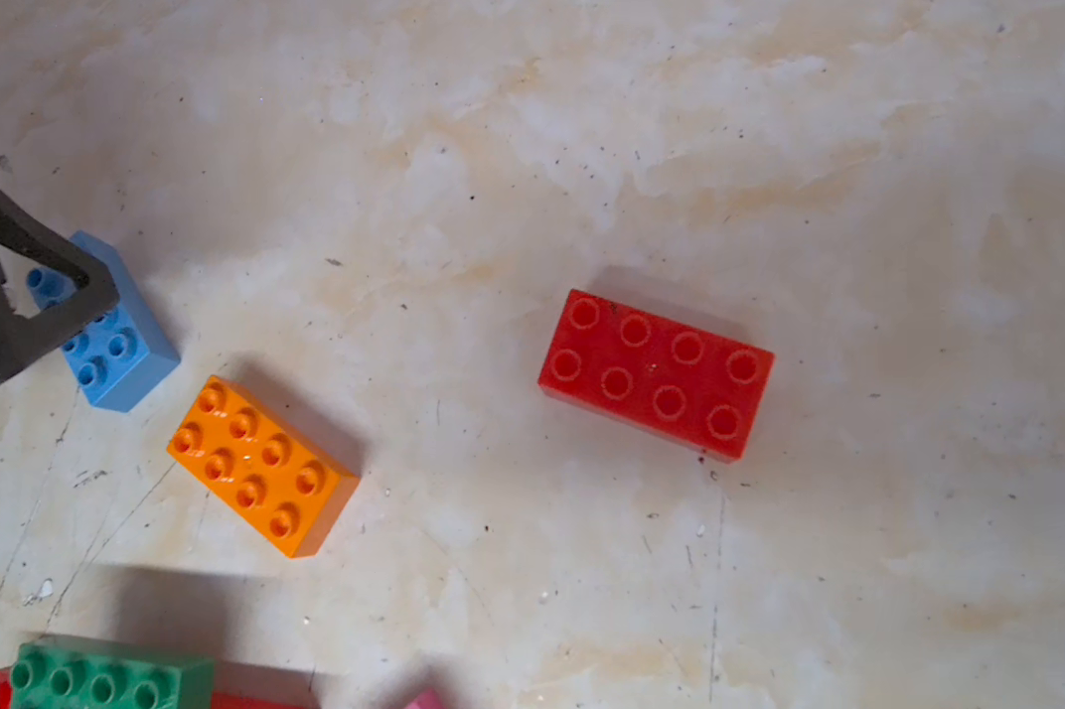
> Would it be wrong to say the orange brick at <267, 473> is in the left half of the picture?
No.
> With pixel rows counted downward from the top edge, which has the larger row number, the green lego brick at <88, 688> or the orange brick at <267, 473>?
The green lego brick.
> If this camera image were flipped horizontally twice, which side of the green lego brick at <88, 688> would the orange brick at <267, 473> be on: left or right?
Right.
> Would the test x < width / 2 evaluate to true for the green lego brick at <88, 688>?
Yes.
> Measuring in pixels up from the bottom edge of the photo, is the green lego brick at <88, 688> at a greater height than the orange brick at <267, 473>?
No.
